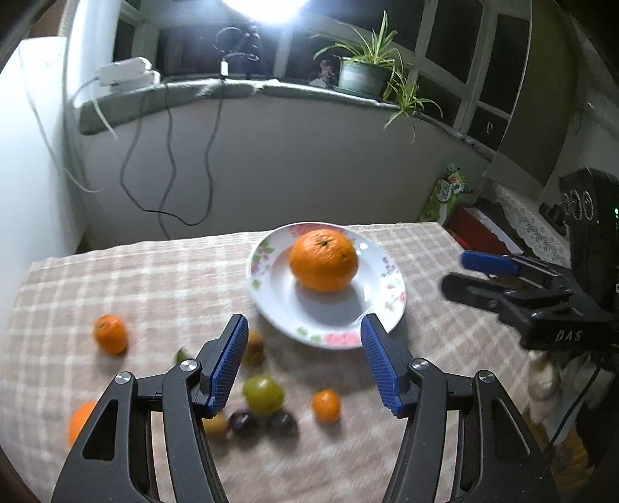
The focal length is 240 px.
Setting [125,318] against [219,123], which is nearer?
[125,318]

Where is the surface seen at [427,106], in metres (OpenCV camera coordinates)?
(0.930, -1.143, 1.377)

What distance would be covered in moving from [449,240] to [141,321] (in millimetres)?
538

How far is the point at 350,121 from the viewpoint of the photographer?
0.549 metres

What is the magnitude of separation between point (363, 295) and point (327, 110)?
1.540 feet

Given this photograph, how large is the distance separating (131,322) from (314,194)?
582 mm

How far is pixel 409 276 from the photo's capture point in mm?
331

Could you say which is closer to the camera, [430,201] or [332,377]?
[332,377]

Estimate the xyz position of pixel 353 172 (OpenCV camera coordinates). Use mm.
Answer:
(145, -251, 671)

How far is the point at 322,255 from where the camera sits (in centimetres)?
24.1

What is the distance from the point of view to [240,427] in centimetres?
14.2

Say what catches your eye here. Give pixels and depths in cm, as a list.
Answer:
- small mandarin (325, 405): 16.5 cm

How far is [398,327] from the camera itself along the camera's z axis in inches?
10.23

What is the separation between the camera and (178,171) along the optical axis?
46.7cm

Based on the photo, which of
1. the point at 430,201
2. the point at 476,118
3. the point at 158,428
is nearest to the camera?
the point at 158,428

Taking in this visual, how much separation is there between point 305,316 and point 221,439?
14.6cm

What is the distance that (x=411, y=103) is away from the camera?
0.425 meters

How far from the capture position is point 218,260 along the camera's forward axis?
28.7 cm
